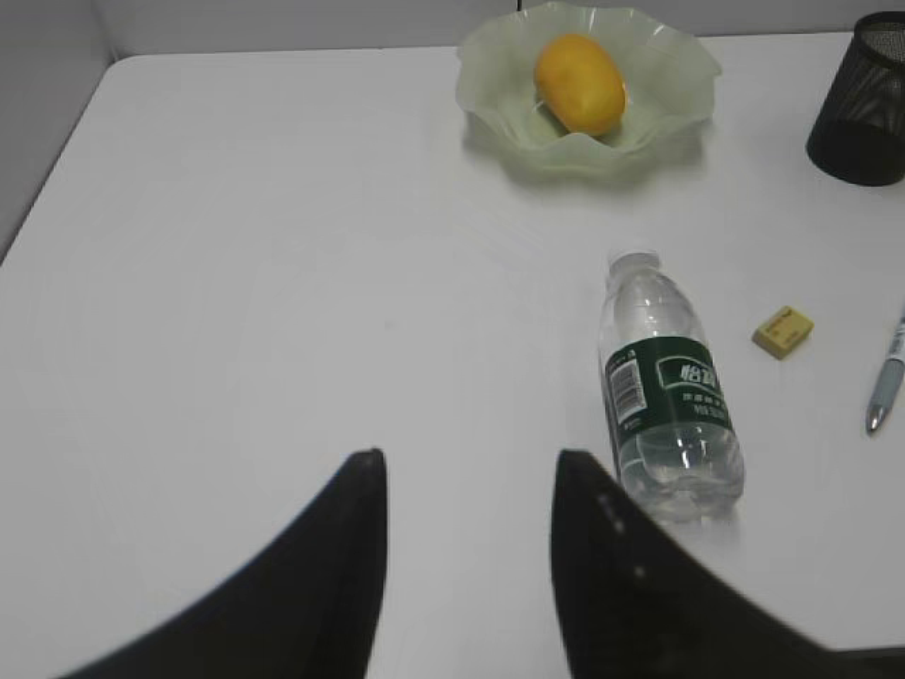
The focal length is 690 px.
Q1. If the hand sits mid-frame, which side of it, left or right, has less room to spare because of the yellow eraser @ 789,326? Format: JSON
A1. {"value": "right"}

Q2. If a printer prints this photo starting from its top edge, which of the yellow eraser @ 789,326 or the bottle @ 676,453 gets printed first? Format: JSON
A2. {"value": "the yellow eraser"}

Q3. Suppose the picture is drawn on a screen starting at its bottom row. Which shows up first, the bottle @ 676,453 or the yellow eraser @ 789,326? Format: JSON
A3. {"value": "the bottle"}

